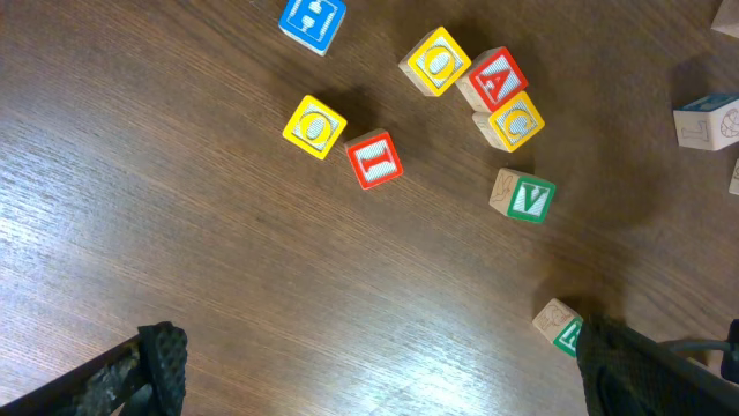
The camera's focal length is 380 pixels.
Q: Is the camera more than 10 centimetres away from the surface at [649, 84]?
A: yep
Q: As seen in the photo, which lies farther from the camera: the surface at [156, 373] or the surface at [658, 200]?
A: the surface at [658, 200]
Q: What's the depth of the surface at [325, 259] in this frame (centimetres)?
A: approximately 29.5 centimetres
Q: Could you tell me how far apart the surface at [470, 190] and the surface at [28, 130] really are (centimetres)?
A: approximately 31.0 centimetres
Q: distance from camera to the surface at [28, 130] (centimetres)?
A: approximately 24.6 centimetres
